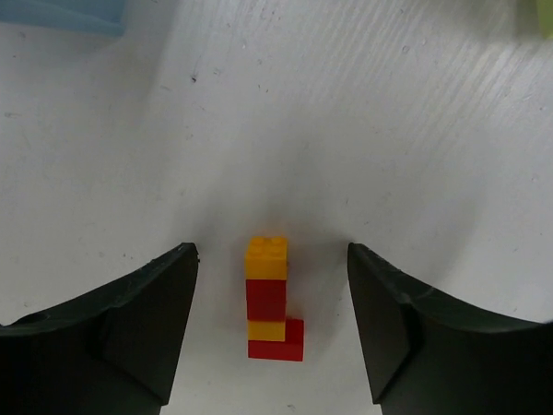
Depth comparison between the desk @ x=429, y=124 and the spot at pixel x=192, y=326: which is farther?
The farther one is the spot at pixel x=192, y=326.
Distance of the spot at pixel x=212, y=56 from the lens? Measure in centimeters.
Depth: 12.7 centimeters.
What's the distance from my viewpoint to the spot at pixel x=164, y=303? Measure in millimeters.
Somewhere near 112 millimeters.
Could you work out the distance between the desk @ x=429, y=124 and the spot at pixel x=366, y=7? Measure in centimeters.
About 4.5 centimeters.
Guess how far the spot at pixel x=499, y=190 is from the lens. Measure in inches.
5.4 inches.
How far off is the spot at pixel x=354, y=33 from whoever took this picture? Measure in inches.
That's 4.8 inches.
